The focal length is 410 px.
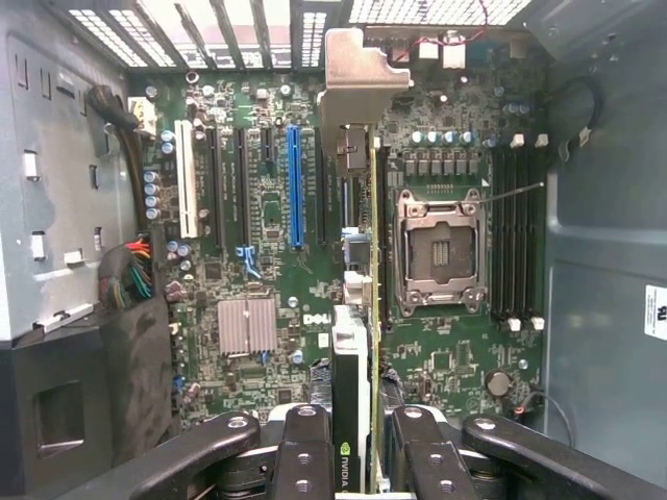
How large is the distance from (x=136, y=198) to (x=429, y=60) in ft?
0.791

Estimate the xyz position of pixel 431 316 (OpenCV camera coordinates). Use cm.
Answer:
(8.2, 5.1, 34.1)

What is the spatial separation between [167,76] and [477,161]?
9.82 inches

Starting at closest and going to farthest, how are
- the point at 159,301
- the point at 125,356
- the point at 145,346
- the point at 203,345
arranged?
the point at 125,356
the point at 145,346
the point at 159,301
the point at 203,345

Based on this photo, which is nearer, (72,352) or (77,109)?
(72,352)

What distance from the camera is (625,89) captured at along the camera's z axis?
0.257m

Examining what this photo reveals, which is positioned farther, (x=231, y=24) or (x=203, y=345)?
(x=203, y=345)

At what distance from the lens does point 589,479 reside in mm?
77

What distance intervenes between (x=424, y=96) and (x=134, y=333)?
0.882 ft

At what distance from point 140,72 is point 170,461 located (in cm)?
30.3

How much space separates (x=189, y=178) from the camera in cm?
30.6

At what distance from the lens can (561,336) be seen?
0.329 metres

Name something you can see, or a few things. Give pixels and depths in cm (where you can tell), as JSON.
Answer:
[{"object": "CPU socket", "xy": [437, 251], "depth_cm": 33.4}, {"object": "green motherboard", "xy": [271, 251], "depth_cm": 32.5}, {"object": "gpu", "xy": [353, 397]}]

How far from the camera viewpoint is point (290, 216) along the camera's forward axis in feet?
1.044

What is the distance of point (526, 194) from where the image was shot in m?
0.336

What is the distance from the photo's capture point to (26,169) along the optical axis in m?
0.190

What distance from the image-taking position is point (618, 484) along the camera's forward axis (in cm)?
7.4

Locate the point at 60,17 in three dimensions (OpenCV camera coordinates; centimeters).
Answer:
(-14.4, -12.6, 21.5)
